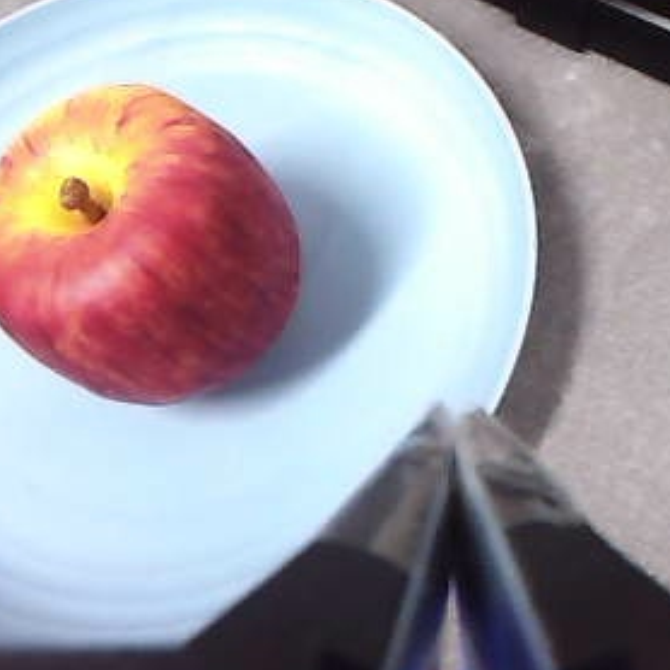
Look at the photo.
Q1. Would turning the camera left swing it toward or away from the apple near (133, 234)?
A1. toward

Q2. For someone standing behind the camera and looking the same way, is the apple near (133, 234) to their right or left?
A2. left

